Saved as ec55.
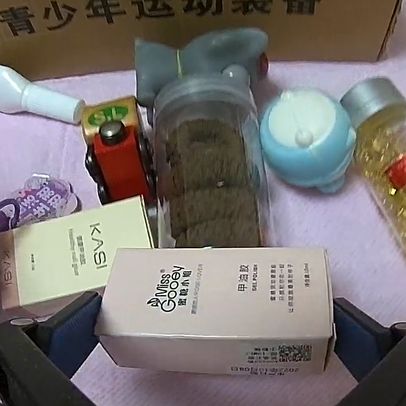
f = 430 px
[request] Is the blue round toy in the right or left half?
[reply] right
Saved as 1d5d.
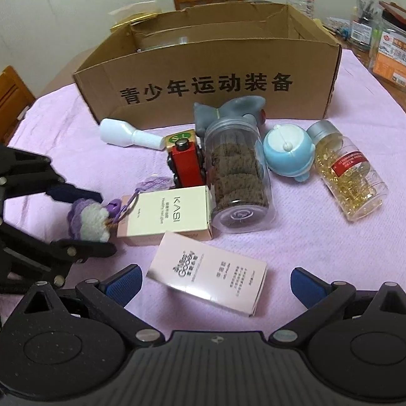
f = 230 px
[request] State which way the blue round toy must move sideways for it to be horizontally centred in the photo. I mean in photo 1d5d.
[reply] left
